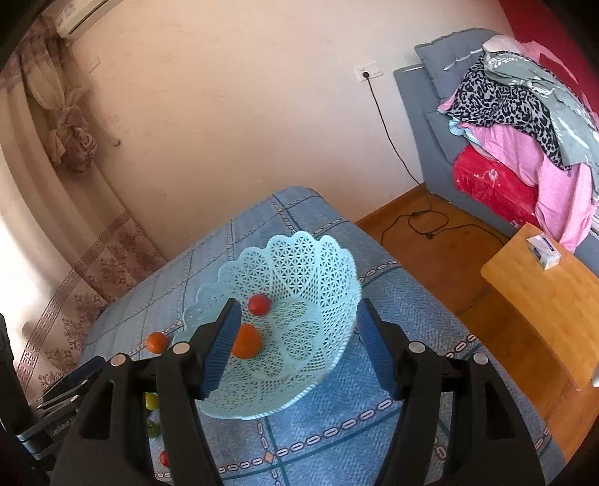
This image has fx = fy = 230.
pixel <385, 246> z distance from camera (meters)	1.274
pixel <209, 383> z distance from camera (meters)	0.068
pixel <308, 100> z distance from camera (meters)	1.013
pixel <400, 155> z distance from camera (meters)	1.286
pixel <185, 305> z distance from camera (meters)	0.373
